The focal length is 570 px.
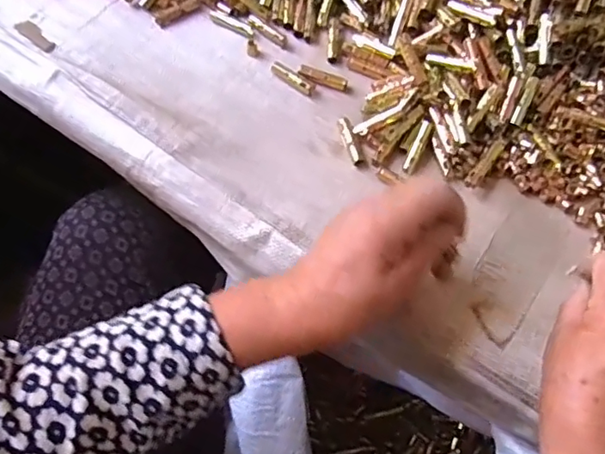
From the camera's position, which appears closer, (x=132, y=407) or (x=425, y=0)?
(x=132, y=407)

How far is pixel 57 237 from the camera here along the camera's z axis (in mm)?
438

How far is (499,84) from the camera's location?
1.327 ft

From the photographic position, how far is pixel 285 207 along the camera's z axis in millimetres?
396

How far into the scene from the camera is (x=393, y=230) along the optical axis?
30.3cm

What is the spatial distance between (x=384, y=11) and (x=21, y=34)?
11.60 inches

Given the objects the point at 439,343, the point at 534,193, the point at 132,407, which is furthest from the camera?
the point at 534,193

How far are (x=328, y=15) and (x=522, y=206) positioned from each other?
21.6 centimetres

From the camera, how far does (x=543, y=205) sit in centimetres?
39.3

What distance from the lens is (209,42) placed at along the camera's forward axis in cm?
46.0

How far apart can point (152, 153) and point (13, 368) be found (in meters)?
0.18

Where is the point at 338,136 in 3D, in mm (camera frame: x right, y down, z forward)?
(27, -68, 422)

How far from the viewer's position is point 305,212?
0.39 m

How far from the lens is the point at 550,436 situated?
0.31 m

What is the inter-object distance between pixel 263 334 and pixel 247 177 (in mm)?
141

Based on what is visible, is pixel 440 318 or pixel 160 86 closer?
pixel 440 318

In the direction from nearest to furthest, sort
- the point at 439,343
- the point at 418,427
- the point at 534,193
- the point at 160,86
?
1. the point at 439,343
2. the point at 534,193
3. the point at 160,86
4. the point at 418,427

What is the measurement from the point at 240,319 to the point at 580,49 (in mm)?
308

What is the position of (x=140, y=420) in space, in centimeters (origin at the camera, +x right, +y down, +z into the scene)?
(-8.4, 10.0, 29.6)

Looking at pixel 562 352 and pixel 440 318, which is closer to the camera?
pixel 562 352

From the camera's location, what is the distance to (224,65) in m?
0.45

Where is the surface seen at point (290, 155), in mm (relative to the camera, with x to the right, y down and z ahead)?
(-8, -53, 415)

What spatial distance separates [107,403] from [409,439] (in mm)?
385
